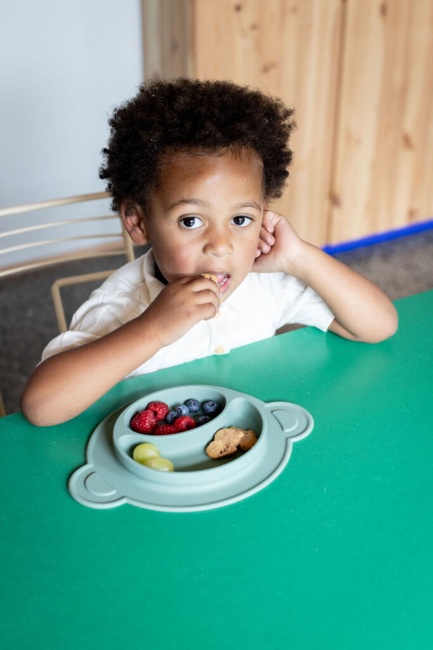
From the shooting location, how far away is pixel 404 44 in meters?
2.97

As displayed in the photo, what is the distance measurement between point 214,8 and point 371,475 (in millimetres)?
2230

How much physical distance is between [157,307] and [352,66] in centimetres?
246

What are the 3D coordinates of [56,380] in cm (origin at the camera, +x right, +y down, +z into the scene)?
(-21, 7, 77)

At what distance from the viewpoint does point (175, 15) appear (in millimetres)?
2424

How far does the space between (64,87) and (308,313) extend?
2224 mm

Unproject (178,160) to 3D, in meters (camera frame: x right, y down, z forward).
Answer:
(-0.06, -0.24, 0.88)

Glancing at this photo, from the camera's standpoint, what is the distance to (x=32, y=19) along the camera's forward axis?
2568 mm

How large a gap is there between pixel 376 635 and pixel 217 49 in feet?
7.90

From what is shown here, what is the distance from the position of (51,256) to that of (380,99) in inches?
73.4

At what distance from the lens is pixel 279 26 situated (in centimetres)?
257

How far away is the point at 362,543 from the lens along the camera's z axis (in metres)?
0.54

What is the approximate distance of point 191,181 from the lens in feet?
2.81

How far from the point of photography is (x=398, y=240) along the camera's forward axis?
3555mm

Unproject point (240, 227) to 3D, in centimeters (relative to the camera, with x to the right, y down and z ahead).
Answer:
(4, -15, 91)

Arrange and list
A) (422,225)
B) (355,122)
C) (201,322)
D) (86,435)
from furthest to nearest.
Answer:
(422,225)
(355,122)
(201,322)
(86,435)

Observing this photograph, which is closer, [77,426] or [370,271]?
[77,426]

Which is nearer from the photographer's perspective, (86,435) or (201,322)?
(86,435)

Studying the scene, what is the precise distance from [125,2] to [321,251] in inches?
87.1

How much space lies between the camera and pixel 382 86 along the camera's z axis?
2998 mm

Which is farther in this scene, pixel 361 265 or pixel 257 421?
pixel 361 265

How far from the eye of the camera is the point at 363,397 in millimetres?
769

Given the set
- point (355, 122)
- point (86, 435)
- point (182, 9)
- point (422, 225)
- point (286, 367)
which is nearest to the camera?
point (86, 435)
